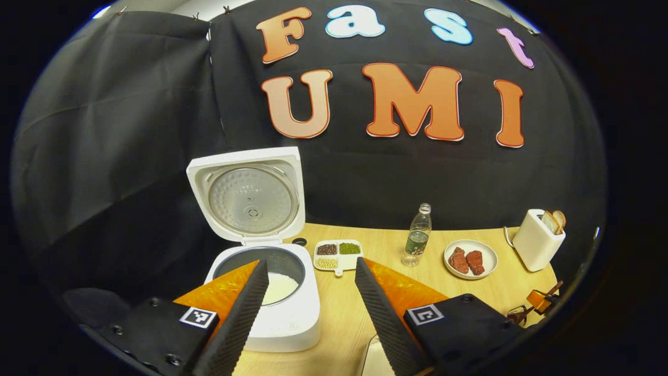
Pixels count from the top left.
what depth is the rice cooker @ [276, 305] at
Answer in cm. Just the number.
27.6

need distance the spot at pixel [366, 243] to the rice cooker @ [276, 305]
Answer in cm. Just the number.
45.9

What depth would a depth sensor at the camera report for the spot at pixel [325, 79]? Answer in cm. Just the number.
66.8

Let me check the distance from the spot at pixel [379, 195] to the spot at pixel [180, 292]. Answer in cm. Just the number.
105.5

Tell me how far it is between the spot at pixel [168, 182] and the spot at pixel [325, 79]. Answer in cm. Just the number.
80.1

What's farther from the viewpoint: the spot at pixel [168, 182] or the spot at pixel [142, 247]?
spot at pixel [168, 182]

The spot at pixel [212, 57] and the spot at pixel [142, 247]: distance? Answer in cm. Just the number.
115.8

What's the depth of the spot at pixel [366, 243] in this frame? Answer in cm. Just the number.
68.5

